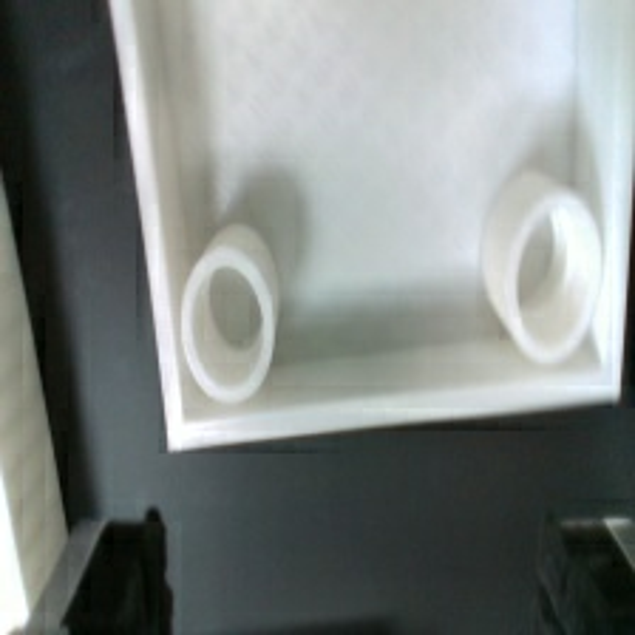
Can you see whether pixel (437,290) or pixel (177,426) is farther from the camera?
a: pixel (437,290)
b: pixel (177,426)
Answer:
a: pixel (437,290)
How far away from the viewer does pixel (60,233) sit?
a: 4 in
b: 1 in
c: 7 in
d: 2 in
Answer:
c: 7 in
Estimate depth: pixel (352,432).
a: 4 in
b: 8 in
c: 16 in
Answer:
b: 8 in
